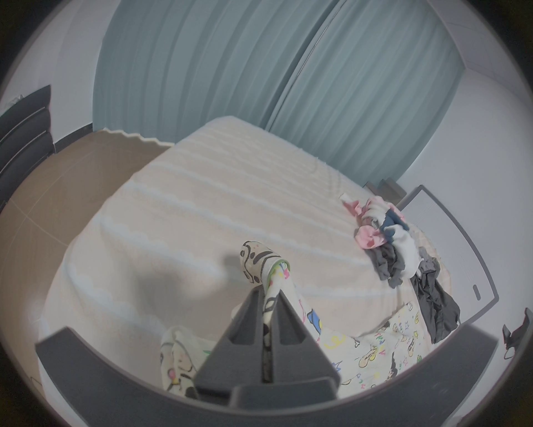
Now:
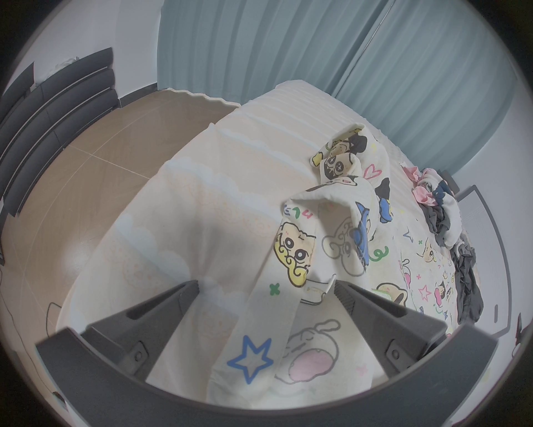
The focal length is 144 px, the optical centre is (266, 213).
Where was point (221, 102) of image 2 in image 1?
[155, 143]
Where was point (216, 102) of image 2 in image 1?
[150, 143]
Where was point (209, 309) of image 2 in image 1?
moved
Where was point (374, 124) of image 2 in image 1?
[312, 150]
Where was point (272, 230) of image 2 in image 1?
moved
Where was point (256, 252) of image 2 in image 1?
moved
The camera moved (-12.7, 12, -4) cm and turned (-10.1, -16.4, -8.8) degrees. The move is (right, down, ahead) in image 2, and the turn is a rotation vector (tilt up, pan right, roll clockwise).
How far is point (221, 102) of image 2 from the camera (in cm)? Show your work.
Match in image 1: (155, 143)
Lens distortion: too large to triangulate
Depth by eye ≈ 111.2 cm
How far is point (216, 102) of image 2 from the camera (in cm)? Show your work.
Match in image 1: (150, 143)
Lens distortion: too large to triangulate
Depth by eye ≈ 108.9 cm
